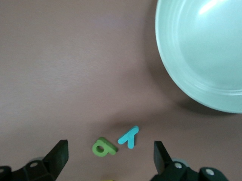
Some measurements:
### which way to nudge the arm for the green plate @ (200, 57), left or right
right

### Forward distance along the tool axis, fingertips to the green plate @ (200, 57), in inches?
0.9 in

